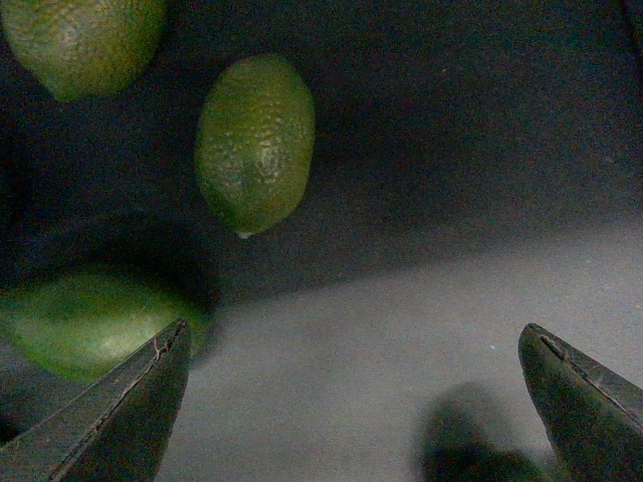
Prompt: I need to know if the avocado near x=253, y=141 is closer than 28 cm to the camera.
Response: Yes

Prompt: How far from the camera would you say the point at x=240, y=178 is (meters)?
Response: 0.159 m

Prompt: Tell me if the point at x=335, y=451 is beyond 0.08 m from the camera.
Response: Yes

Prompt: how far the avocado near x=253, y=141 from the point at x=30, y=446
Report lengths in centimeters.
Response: 12.3 cm

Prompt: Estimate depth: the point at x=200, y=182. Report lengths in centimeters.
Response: 16.8 cm

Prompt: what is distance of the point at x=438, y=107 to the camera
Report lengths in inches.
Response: 8.2 in

